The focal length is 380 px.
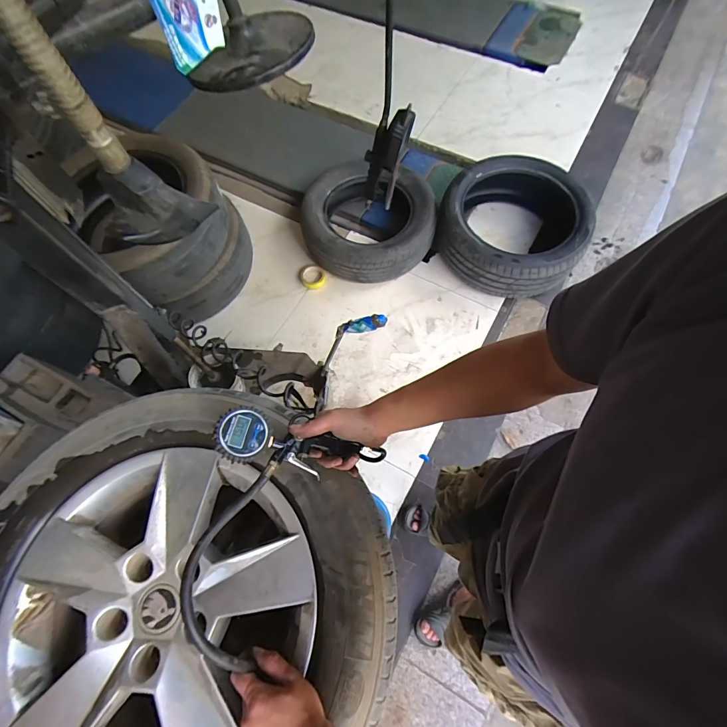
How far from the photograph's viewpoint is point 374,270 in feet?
4.98

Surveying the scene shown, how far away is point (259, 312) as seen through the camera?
1.55 m

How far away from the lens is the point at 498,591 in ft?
1.31

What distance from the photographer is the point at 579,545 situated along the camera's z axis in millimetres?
260

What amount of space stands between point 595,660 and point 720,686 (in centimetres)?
9.6

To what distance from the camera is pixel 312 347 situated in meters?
1.52

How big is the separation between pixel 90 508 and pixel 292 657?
13.77 inches

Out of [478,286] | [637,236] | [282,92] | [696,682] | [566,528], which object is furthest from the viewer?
[282,92]

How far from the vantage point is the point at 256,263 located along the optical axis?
5.259ft

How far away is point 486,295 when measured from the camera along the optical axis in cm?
158.4

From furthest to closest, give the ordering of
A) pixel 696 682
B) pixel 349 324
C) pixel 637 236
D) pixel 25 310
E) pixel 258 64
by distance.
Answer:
pixel 637 236 → pixel 25 310 → pixel 349 324 → pixel 258 64 → pixel 696 682

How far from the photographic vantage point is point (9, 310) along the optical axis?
1.15 meters

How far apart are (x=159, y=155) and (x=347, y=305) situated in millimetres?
844

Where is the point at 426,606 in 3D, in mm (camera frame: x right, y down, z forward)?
(194, 752, 1162)

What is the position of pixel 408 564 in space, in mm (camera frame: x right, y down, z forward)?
(145, 648, 1211)

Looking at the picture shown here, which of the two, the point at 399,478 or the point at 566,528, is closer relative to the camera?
the point at 566,528

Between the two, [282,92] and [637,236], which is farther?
[282,92]

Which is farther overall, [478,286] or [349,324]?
[478,286]

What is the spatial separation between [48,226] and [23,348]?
2.548 ft

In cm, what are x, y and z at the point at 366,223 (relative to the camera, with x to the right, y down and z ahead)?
(1.4, -66.2, 177.8)

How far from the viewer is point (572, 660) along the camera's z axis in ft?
0.90

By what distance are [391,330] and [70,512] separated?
1186 mm

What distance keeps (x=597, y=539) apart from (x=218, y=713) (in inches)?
18.64
